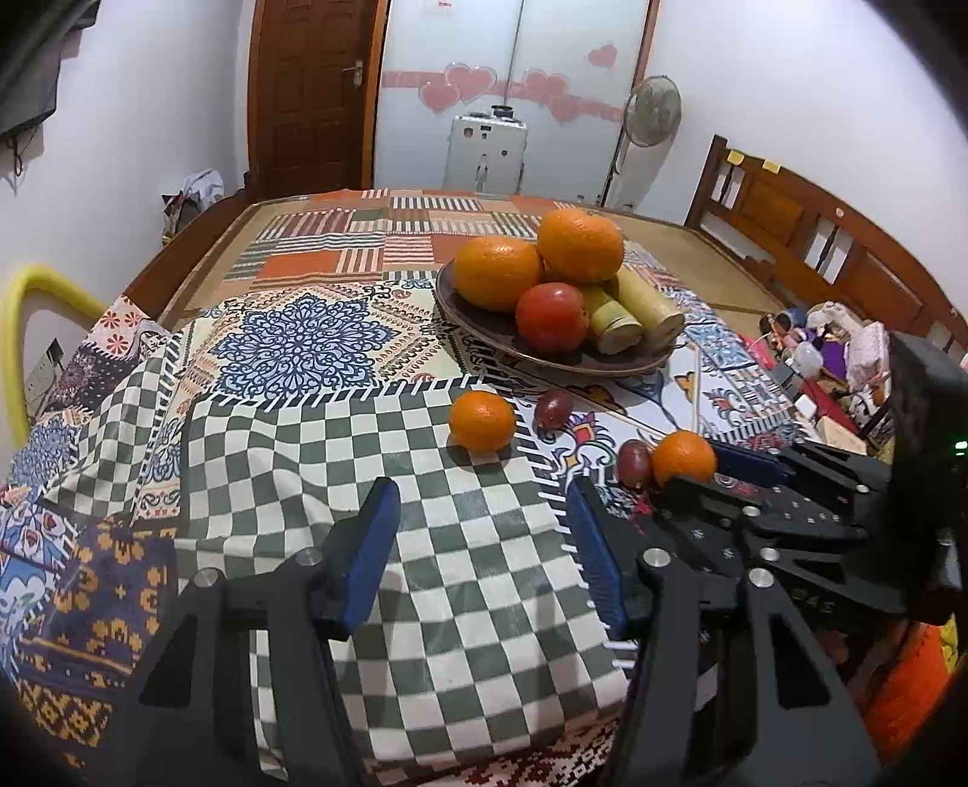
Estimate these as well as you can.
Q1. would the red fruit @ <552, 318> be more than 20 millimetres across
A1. yes

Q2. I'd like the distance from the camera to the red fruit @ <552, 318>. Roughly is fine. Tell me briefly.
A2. Approximately 220 millimetres.

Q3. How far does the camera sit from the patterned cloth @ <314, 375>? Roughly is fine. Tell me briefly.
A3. Somewhere near 222 millimetres.

